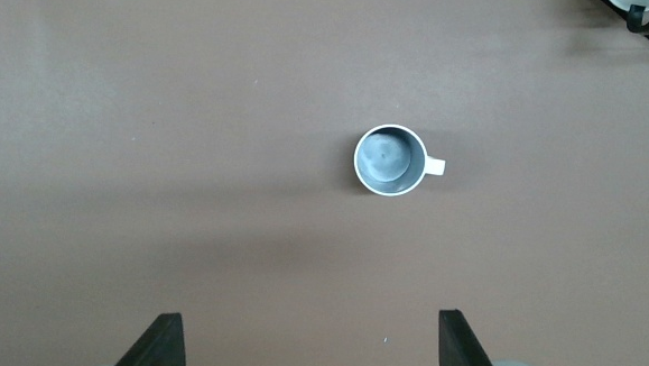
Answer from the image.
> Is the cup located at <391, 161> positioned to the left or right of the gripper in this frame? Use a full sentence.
Measured against the claw, the cup located at <391, 161> lies right.
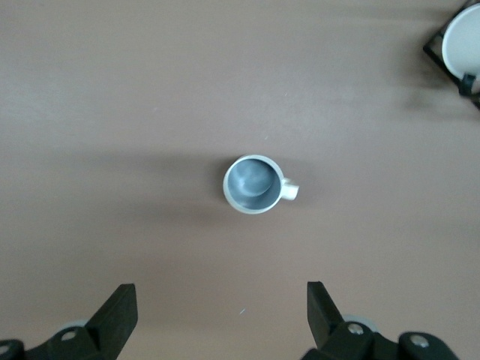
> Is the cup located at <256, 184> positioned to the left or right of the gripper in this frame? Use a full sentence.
Measured against the claw, the cup located at <256, 184> lies right.
